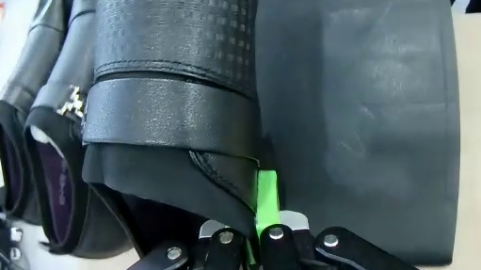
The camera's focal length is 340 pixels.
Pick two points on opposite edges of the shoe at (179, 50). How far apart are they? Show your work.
True size: about 5.8 cm
Endpoints: (95, 45), (254, 55)
Size in the image = sqrt((254 - 95)^2 + (55 - 45)^2) = 159 px
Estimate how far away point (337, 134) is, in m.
0.227
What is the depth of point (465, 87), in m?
0.268
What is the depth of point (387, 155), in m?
0.212
